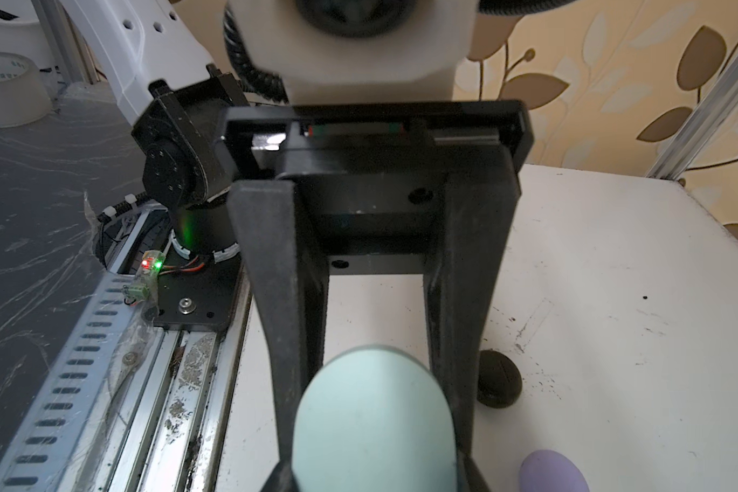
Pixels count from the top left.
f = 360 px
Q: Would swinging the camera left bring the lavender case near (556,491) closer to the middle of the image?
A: No.
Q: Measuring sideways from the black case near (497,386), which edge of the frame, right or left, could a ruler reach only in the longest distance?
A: Left.
